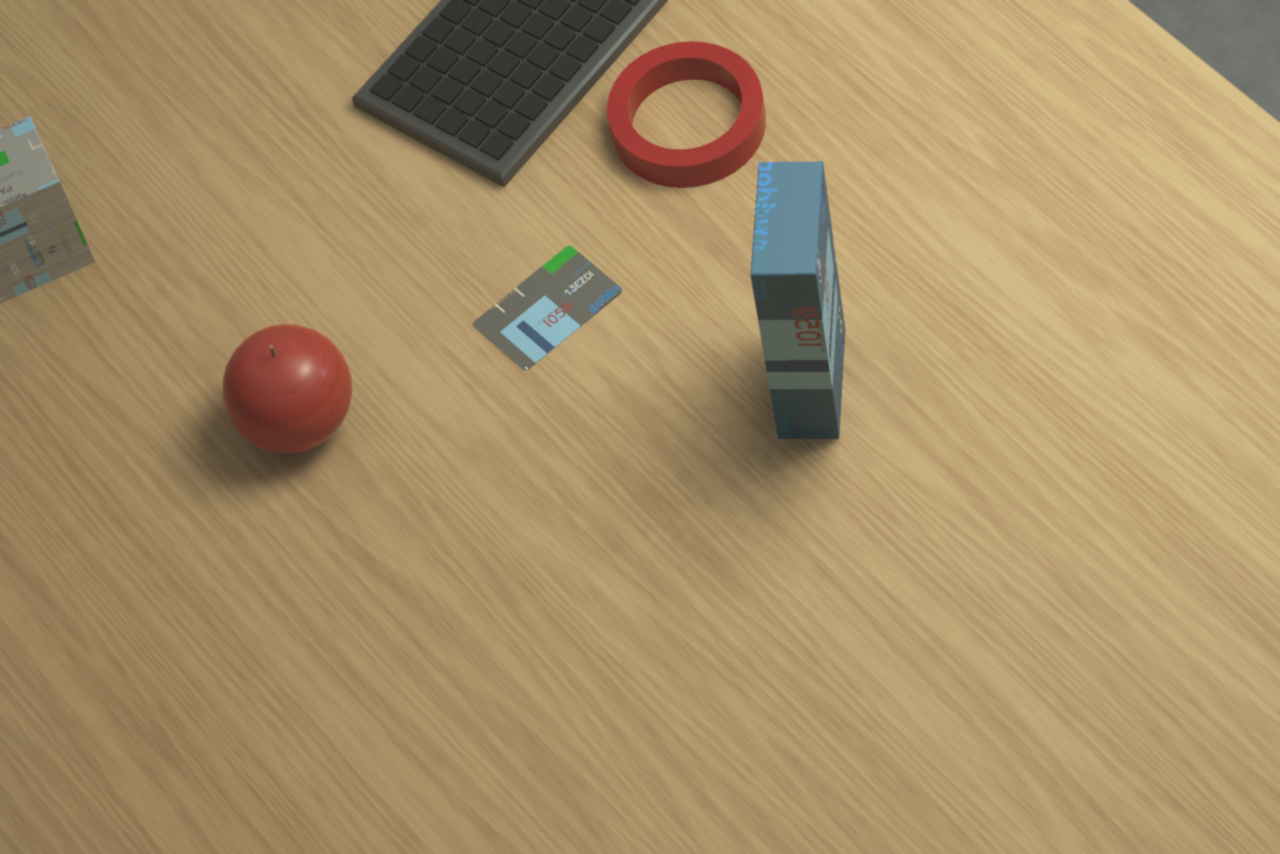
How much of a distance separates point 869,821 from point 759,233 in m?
0.348

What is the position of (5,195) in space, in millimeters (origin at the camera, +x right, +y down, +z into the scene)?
(-408, -149, 2222)

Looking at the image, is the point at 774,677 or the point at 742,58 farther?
the point at 742,58

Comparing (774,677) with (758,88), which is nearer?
(774,677)

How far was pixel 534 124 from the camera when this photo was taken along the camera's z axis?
229.8 cm

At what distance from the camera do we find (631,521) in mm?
2140

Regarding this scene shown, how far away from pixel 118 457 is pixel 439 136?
0.306 m

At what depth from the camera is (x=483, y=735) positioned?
2.072 m

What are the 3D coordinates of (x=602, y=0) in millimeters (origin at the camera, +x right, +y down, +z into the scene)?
(-25, -289, 2344)

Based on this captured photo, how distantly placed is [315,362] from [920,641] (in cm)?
41.4

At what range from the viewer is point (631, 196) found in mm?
2274

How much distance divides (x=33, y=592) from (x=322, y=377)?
22.7cm

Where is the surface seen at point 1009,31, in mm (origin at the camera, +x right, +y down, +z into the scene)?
(247, -264, 2308)

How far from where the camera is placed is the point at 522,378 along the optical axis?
7.241ft

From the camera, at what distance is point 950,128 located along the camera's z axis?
2271 mm

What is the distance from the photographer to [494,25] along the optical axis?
234.4cm

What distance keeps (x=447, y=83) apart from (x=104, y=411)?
1.055 feet

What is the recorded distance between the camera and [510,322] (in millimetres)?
2231

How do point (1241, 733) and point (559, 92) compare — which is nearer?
point (1241, 733)

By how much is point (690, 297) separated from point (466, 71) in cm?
23.8

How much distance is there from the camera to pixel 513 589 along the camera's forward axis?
6.969ft
